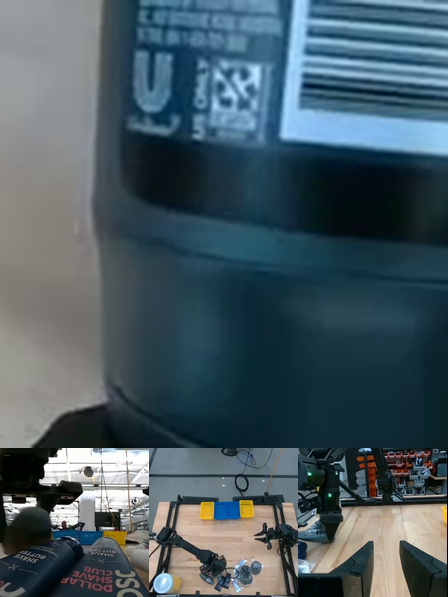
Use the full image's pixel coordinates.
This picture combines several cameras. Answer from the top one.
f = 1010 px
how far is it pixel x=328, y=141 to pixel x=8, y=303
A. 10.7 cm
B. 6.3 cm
B. 6.3 cm
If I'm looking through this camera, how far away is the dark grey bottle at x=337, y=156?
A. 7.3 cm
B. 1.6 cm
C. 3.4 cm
A. 7.3 cm
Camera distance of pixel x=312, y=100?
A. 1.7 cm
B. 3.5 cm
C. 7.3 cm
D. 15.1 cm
C. 7.3 cm
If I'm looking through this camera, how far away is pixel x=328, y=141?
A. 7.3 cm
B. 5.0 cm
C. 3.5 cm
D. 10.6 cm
A. 7.3 cm
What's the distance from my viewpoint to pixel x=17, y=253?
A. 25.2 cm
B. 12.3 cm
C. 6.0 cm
B. 12.3 cm
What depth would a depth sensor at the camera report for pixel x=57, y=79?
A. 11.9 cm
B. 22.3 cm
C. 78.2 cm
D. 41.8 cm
A. 11.9 cm
